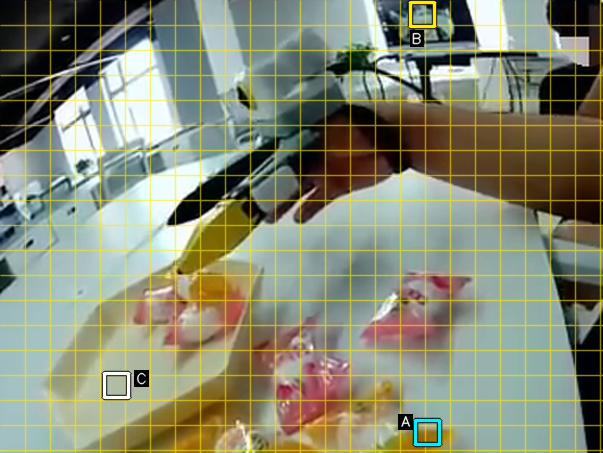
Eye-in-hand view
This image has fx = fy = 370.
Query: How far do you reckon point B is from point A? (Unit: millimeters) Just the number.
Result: 1116
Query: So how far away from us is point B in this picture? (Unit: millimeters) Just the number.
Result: 932
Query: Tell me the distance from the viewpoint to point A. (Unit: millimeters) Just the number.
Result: 130
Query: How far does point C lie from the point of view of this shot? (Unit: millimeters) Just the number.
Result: 255
